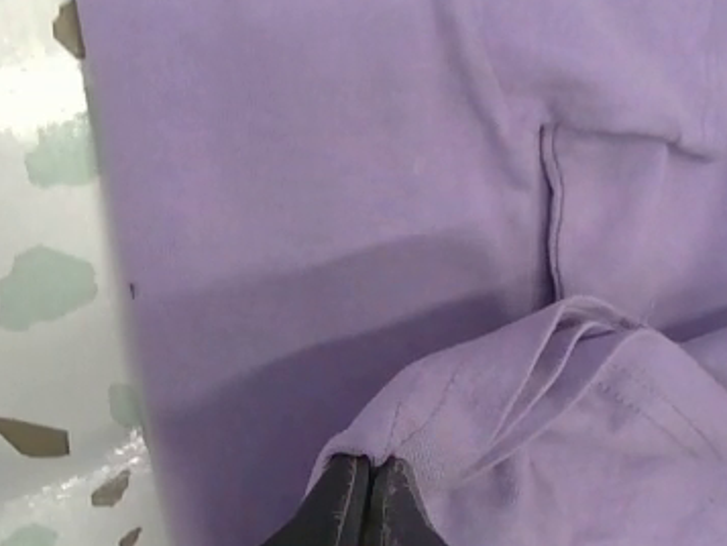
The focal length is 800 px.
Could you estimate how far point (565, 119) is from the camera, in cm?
About 22.3 centimeters
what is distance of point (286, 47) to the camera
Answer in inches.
About 7.7 inches
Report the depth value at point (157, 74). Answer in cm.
About 18.2 centimeters
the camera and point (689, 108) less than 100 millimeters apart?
No
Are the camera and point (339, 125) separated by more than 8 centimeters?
Yes
